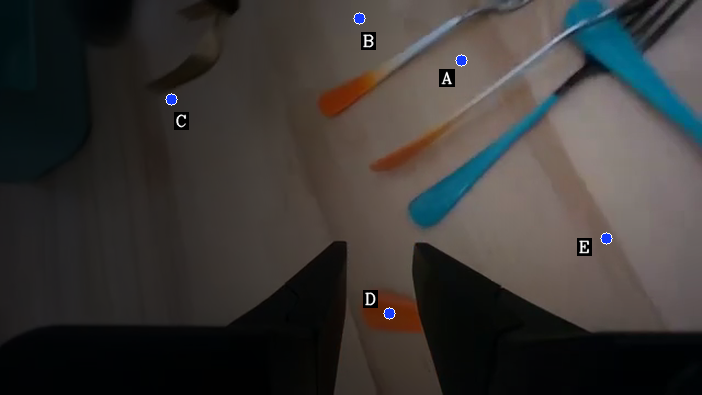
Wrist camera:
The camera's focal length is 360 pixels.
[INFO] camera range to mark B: 0.24 m
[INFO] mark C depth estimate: 0.30 m
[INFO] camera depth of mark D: 0.20 m
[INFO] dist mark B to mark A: 0.08 m
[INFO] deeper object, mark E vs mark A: mark A
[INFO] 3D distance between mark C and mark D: 0.25 m
